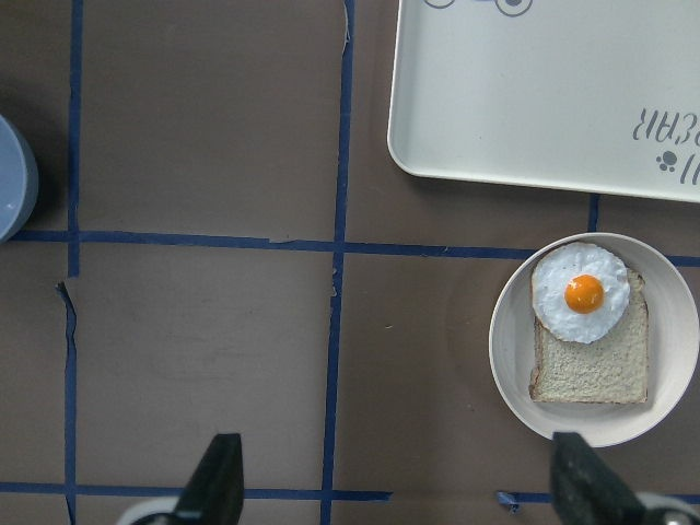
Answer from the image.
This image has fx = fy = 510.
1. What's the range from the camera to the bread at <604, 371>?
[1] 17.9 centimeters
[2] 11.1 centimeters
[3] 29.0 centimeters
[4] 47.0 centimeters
[4]
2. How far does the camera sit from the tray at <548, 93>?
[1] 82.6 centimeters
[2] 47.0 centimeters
[2]
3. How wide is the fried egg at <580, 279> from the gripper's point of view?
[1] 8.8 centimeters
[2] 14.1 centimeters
[1]
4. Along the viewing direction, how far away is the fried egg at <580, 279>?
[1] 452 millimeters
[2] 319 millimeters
[1]
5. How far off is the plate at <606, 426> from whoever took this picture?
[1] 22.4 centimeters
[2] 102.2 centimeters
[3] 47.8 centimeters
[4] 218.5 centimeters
[3]
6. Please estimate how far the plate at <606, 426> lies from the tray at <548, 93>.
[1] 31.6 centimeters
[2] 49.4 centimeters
[1]
